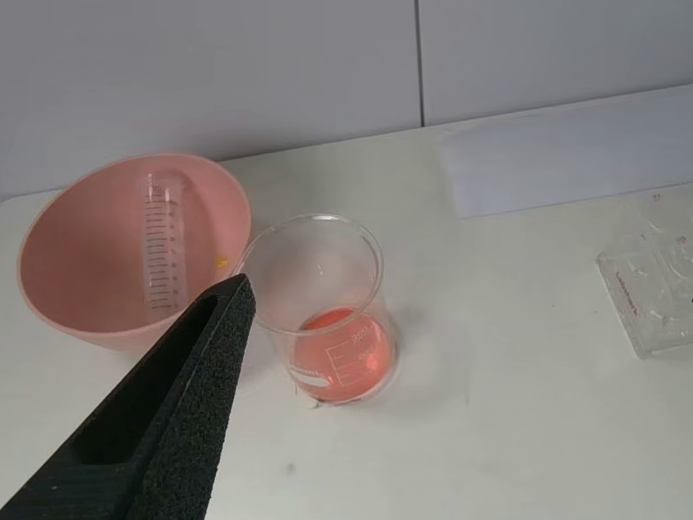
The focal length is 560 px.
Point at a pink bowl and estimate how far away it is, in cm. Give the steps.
Position in the image: (68, 260)
Endpoints: (46, 321), (221, 166)
Size in the image = √((221 − 46)² + (321 − 166)²) = 234 px
True size ≈ 14.9 cm
Distance from the camera = focal length × true size / size in the image = 560 × 14.9 / 234 = 35.7 cm
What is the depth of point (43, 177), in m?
0.474
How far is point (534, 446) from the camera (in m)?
0.363
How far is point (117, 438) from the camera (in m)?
0.078
